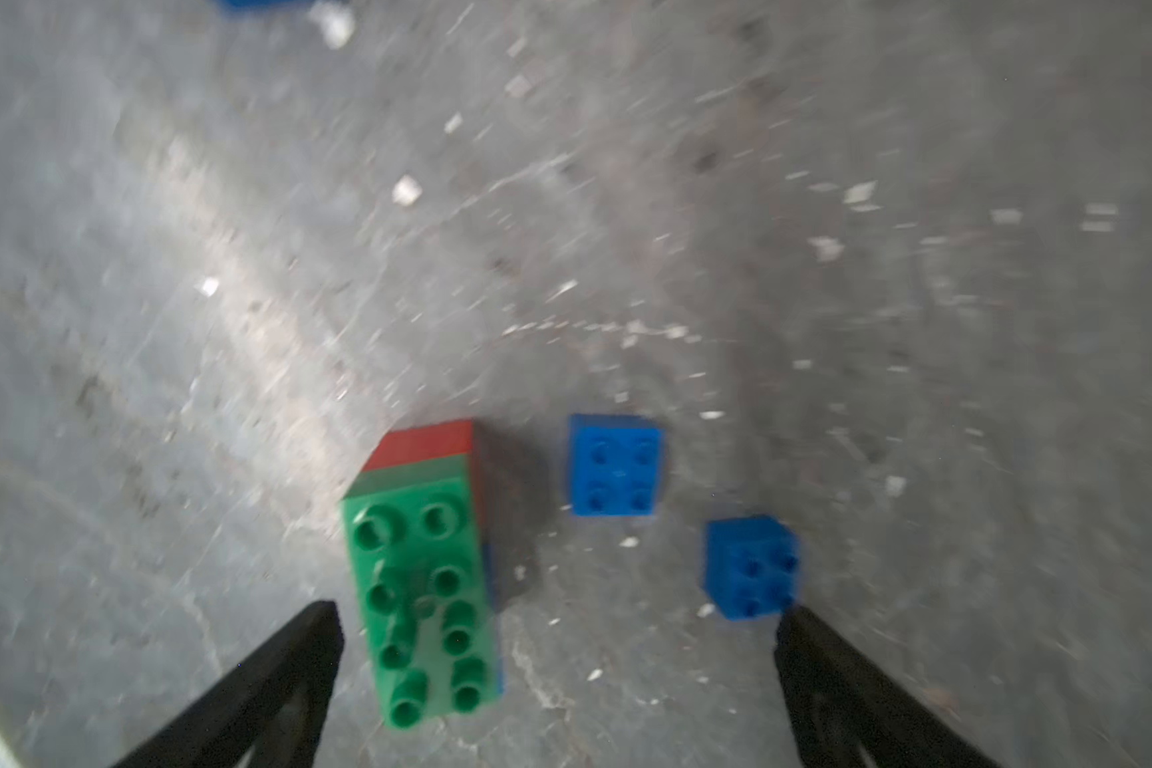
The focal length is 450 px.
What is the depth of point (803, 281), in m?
0.187
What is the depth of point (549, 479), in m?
0.181
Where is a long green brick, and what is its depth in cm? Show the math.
Position in the image: (424, 592)
Opposite edges: (359, 604), (486, 582)
Size in pixels = √((486 − 359)² + (604 − 582)²) = 129 px
Physical size ≈ 3.2 cm
Distance = focal length × physical size / size in pixels = 450 × 3.2 / 129 = 11.2 cm
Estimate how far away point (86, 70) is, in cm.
13.8
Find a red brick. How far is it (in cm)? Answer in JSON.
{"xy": [426, 444], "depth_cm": 14.7}
